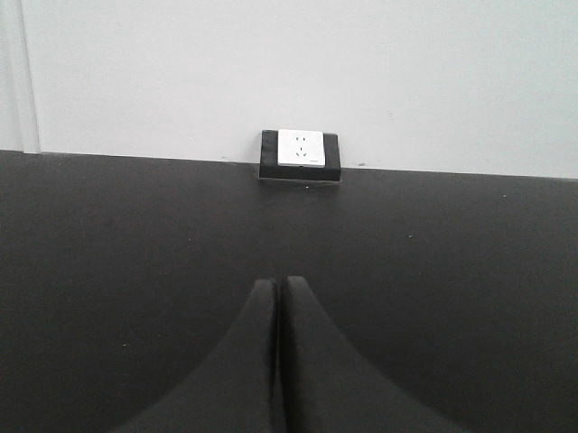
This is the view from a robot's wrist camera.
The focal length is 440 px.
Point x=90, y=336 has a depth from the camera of 384 mm.
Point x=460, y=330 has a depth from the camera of 425 mm.
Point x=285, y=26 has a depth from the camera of 794 mm.
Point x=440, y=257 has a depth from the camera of 560 mm.
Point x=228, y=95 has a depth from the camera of 837 mm.
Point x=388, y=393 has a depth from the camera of 68 mm.
